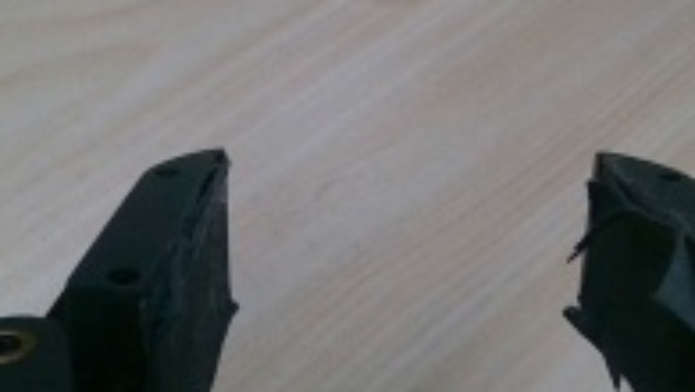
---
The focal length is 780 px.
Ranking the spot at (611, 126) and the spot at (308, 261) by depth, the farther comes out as the spot at (611, 126).
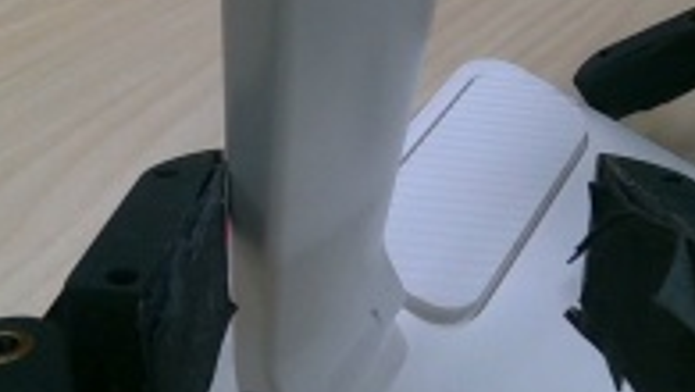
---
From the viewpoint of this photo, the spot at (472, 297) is 0.195 m away.
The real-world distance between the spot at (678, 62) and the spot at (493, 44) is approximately 0.069 m.
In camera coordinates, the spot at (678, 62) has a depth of 0.227 m.
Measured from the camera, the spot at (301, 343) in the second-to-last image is 0.150 m away.
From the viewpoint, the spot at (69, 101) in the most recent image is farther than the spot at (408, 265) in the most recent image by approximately 0.041 m.
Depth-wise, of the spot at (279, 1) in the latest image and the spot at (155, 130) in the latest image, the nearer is the spot at (279, 1) in the latest image.
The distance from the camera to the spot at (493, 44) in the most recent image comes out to 0.277 m.
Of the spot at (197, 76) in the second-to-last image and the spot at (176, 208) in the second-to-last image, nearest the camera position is the spot at (176, 208) in the second-to-last image.
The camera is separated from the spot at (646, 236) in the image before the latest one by 0.087 m.
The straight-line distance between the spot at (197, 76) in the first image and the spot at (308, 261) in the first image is 0.057 m.
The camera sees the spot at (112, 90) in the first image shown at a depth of 0.180 m.
